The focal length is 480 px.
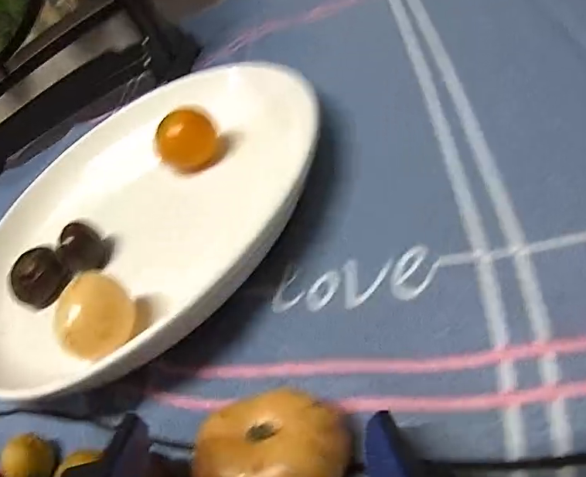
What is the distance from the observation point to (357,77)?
0.900 feet

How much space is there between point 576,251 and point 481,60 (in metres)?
0.136

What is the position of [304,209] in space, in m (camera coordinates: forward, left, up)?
(0.220, -0.005, 0.013)

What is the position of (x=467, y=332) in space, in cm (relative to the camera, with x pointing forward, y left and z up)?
(14.2, -5.6, -2.9)

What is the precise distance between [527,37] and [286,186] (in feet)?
0.561

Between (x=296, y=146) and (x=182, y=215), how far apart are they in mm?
81

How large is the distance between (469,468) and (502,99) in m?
0.167

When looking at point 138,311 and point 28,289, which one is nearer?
point 138,311

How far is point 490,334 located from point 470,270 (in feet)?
0.087

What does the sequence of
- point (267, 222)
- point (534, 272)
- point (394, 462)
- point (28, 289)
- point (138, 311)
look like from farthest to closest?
point (28, 289), point (138, 311), point (267, 222), point (534, 272), point (394, 462)

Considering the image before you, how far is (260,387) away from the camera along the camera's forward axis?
16.6cm

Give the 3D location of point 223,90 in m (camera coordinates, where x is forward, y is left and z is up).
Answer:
(0.311, 0.045, 0.102)

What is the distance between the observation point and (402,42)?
28.0 cm

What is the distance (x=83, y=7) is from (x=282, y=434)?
105.3 centimetres

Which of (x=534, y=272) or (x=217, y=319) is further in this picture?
(x=217, y=319)

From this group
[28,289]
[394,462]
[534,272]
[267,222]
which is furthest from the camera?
[28,289]

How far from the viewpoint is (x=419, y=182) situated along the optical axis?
0.643 feet

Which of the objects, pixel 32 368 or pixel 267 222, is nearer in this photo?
pixel 267 222

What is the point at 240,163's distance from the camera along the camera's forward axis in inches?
10.63

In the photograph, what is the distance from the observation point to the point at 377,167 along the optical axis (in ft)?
0.704

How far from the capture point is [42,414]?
20.6 centimetres

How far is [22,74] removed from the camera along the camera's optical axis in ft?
1.420

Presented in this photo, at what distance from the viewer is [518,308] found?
0.139 metres
